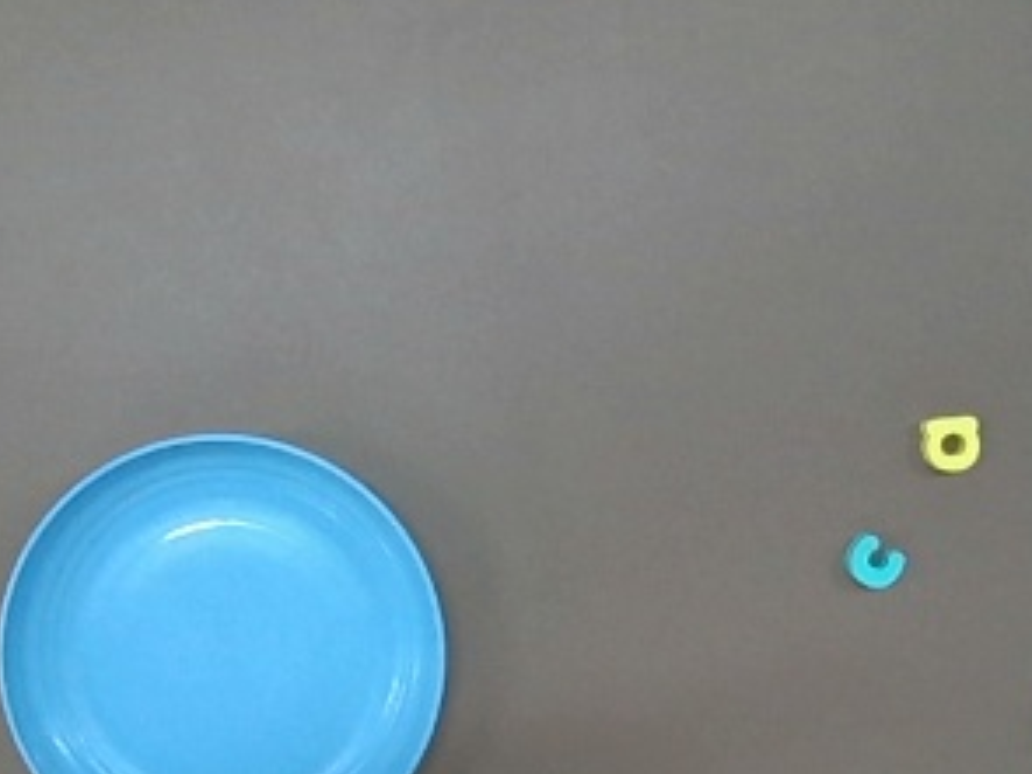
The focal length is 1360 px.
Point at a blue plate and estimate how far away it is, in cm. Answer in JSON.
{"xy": [225, 632], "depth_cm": 61.7}
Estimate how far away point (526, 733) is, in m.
0.629
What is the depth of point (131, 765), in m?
0.618
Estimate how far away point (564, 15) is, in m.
0.602
